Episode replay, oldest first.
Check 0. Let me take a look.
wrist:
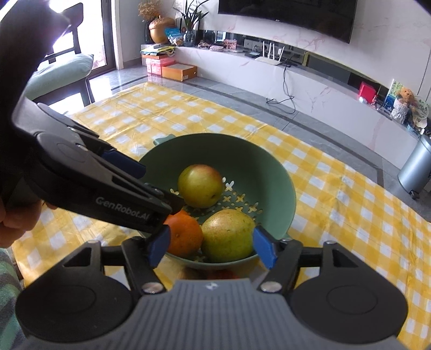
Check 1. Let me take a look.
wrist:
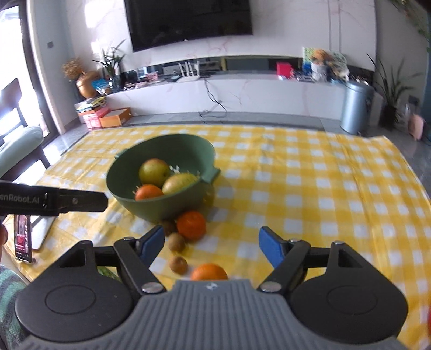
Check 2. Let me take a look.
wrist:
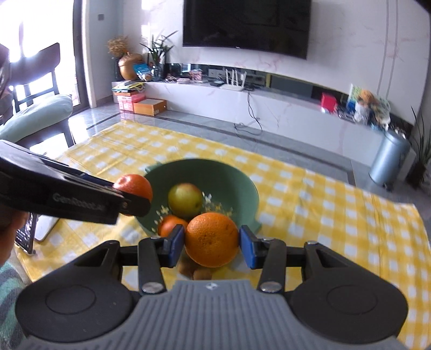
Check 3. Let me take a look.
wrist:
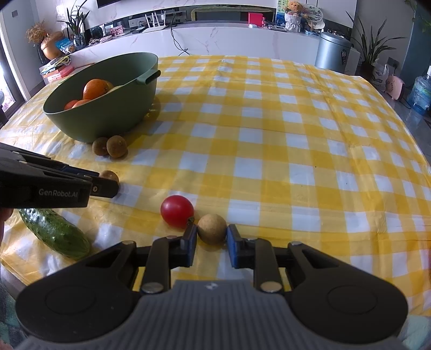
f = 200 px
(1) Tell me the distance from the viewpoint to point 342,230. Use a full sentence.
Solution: Relative to the camera, point 342,230 sits at a depth of 168 millimetres.
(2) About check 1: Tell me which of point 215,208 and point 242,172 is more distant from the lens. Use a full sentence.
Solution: Of point 215,208 and point 242,172, the one with the larger depth is point 242,172.
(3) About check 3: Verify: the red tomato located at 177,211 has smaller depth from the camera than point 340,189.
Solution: Yep.
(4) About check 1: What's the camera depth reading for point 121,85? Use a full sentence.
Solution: The scene depth at point 121,85 is 1952 millimetres.
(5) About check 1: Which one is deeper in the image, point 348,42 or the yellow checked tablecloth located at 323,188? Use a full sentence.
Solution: Comparing how far the yellow checked tablecloth located at 323,188 and point 348,42 are from the camera, the farther is point 348,42.
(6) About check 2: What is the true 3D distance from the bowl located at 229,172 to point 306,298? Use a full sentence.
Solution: Going straight from the bowl located at 229,172 to point 306,298 covers 325 millimetres.
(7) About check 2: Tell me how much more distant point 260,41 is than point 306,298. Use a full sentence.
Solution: How much farther point 260,41 is than point 306,298 from the camera: 1327 millimetres.
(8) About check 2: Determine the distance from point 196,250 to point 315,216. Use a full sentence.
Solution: Point 315,216 lies at a distance from point 196,250 of about 334 millimetres.
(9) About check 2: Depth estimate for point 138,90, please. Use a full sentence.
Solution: The picture puts point 138,90 at a depth of 1974 millimetres.
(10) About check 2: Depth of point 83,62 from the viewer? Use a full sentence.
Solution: The distance from the camera to point 83,62 is 1901 millimetres.
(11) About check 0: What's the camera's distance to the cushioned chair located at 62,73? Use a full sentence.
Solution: Along the camera's viewing axis, the cushioned chair located at 62,73 is 594 millimetres out.
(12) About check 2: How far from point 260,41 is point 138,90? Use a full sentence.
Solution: A straight line from point 138,90 to point 260,41 would be 1379 millimetres long.
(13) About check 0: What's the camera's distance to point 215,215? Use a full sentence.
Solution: Along the camera's viewing axis, point 215,215 is 229 millimetres out.
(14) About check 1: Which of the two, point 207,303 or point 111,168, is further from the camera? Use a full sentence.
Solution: Of the two, point 207,303 and point 111,168, the farther is point 111,168.
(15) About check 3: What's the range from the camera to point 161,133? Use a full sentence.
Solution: The camera sees point 161,133 at a depth of 264 millimetres.
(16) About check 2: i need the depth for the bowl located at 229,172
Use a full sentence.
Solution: Measured from the camera, the bowl located at 229,172 is 369 millimetres away.
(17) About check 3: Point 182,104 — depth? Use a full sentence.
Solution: Point 182,104 has a depth from the camera of 308 millimetres.
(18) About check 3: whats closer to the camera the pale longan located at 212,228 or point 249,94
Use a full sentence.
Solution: Comparing how far the pale longan located at 212,228 and point 249,94 are from the camera, the nearer is the pale longan located at 212,228.
